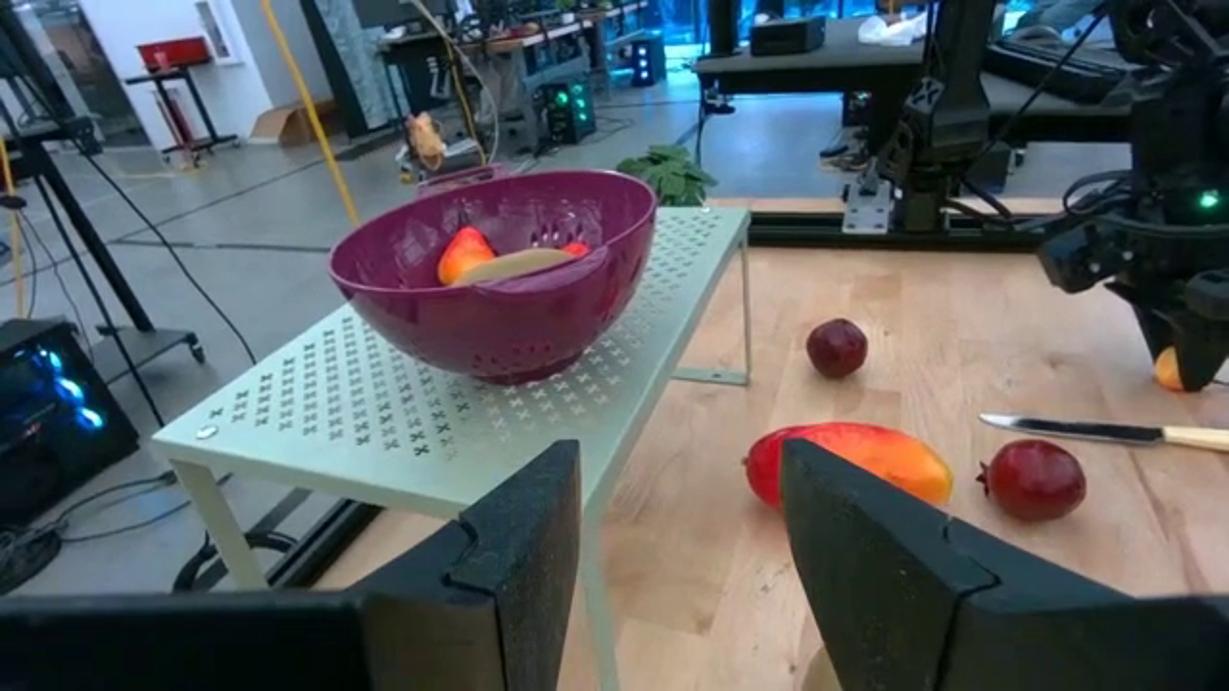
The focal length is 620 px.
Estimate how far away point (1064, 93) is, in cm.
90.1
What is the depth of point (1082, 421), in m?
0.430
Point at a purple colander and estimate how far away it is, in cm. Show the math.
Position in the image: (506, 329)
Edges: (346, 296), (643, 266)
Span in the image = sqrt((643 - 346)^2 + (296 - 266)^2) = 299 px
Real span ≈ 11.8 cm
Distance = focal length * real span / span in the image = 620 * 11.8 / 299 = 24.5 cm
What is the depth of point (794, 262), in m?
0.708
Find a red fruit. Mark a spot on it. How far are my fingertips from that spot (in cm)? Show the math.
Where the fingertips would meet: at (677, 460), depth ≈ 11.0 cm
Red fruit: at (1034, 480), depth ≈ 34.8 cm
Forward = object depth - fingertip depth = 34.8 - 11.0 = 23.8 cm
Right of the fingertips ≈ 22.4 cm
Down from the fingertips ≈ 5.4 cm
Total distance = sqrt(forward^2 + right^2 + down^2) = sqrt(23.8^2 + 22.4^2 + 5.4^2) = 33.1 cm
